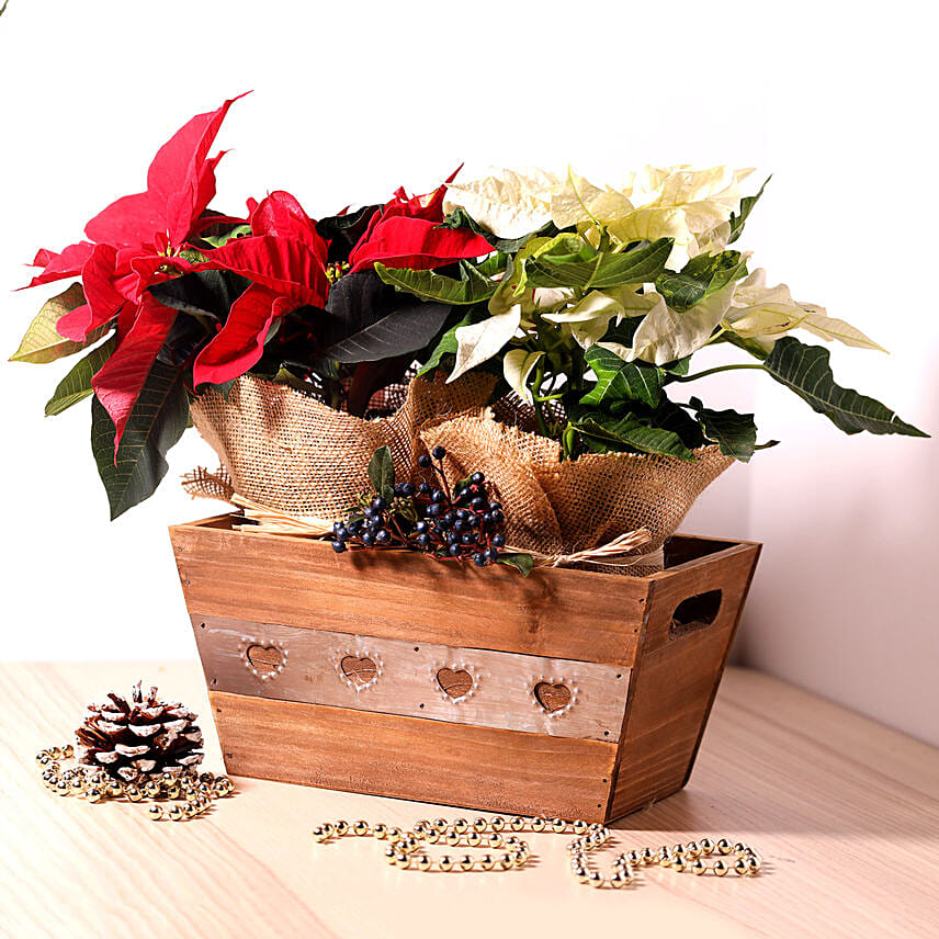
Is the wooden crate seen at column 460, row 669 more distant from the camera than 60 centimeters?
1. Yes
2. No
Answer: 1
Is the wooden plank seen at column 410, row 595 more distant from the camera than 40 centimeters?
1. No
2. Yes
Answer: 2
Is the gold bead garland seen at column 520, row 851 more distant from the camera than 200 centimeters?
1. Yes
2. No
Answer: 2
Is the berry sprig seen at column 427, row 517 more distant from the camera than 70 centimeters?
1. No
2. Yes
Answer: 2
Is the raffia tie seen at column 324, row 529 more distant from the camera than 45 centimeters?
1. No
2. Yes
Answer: 2
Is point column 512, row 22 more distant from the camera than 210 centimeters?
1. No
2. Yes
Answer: 1
